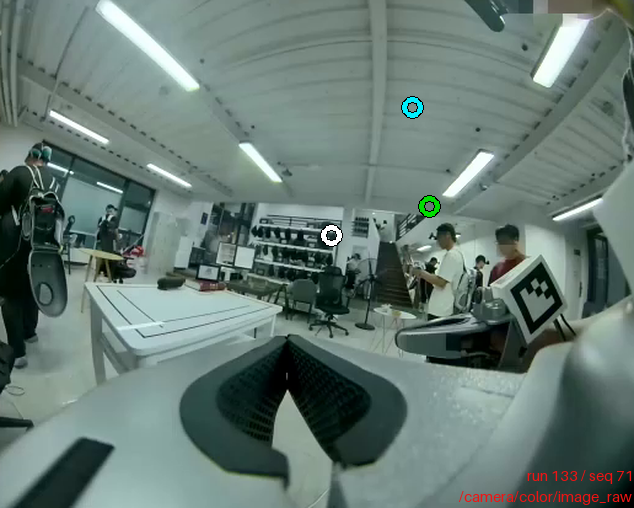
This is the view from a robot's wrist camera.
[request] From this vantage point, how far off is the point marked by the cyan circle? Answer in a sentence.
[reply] As far as I can tell, the point marked by the cyan circle is 1.67 m from the camera.
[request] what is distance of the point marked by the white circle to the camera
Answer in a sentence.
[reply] As far as I can tell, the point marked by the white circle is 3.80 m from the camera.
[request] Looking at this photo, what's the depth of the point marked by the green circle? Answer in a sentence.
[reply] Seen from the camera, the point marked by the green circle lies at a depth of 4.10 m.
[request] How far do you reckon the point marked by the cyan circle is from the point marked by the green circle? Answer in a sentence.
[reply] The distance from the point marked by the cyan circle to the point marked by the green circle is 2.94 m.
